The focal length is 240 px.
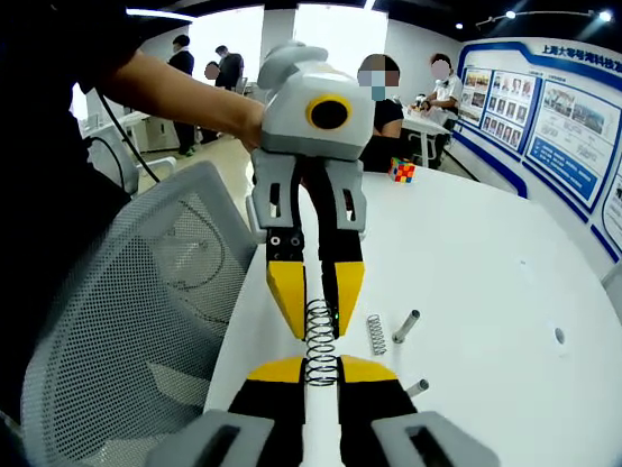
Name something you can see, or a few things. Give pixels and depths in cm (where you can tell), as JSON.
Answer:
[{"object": "colour cube", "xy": [402, 170], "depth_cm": 61.9}, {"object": "pin", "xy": [404, 326], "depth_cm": 24.1}, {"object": "mesh chair", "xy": [118, 329]}]

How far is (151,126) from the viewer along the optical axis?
2.808 meters

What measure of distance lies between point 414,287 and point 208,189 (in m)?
0.341

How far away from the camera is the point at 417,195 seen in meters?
0.581

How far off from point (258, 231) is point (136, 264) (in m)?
0.183

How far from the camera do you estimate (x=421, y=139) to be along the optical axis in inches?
76.43

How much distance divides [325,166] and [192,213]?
0.706 ft

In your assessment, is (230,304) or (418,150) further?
(418,150)

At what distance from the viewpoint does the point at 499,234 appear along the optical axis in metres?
0.482

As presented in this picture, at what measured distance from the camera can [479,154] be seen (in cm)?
276.7

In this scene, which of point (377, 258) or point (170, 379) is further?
point (377, 258)

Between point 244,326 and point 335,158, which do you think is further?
point 244,326

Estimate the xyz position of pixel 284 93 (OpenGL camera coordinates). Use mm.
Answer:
(-16, 83, -123)

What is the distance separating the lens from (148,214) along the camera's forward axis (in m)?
0.234

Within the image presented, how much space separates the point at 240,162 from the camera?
2.690 meters

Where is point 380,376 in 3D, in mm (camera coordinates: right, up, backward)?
(26, -55, -77)

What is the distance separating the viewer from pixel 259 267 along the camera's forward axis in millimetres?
349

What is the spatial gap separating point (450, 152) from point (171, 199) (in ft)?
15.228
